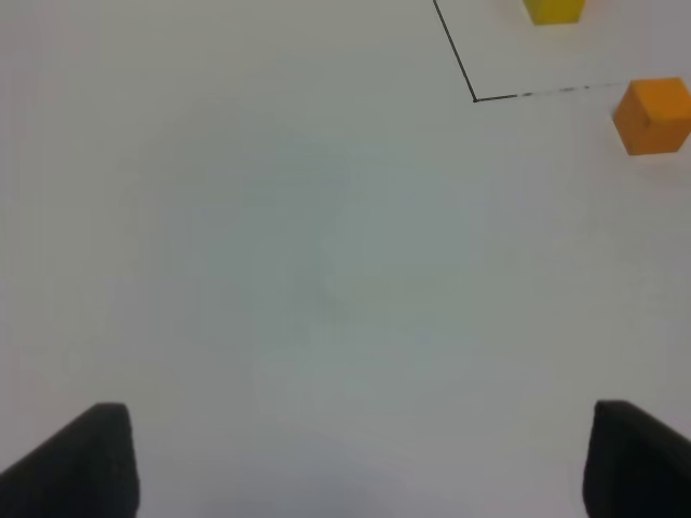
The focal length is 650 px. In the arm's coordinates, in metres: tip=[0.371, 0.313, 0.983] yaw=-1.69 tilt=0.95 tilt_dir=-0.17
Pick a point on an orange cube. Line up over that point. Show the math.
Orange cube: pixel (653, 114)
Where the gripper would land: below the image
Gap right in the image ≈ 0.234 m
Gap up in the image ≈ 0.298 m
Image right, in the arm's axes = (cos(yaw), sin(yaw)) = (cos(-1.69), sin(-1.69)) = (-0.119, -0.993)
Image up, in the arm's axes = (-sin(yaw), cos(yaw)) = (0.993, -0.119)
Move = gap right · image right + gap up · image up = 0.234 · (-0.119, -0.993) + 0.298 · (0.993, -0.119) = (0.268, -0.268) m
Target = tip + move = (0.371, 0.313) + (0.268, -0.268) = (0.639, 0.045) m
Length of the move = √(0.268² + (-0.268)²) = 0.379 m
Already lined up (within 0.02 m)? 0.379 ≥ 0.02, so no
